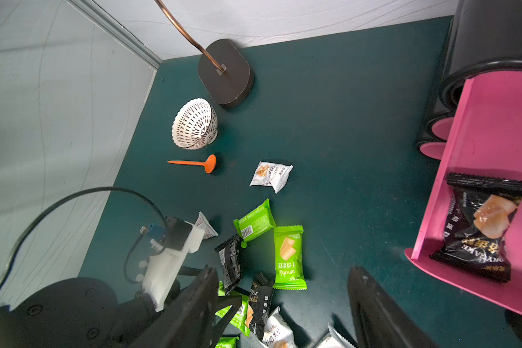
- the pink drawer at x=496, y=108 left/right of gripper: Right
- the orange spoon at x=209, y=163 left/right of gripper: Left
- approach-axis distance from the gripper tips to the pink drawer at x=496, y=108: 12 cm
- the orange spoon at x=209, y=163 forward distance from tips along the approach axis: 34 cm
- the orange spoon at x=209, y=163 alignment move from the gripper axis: 16 cm left; 10 cm down
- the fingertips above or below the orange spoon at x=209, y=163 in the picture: Below
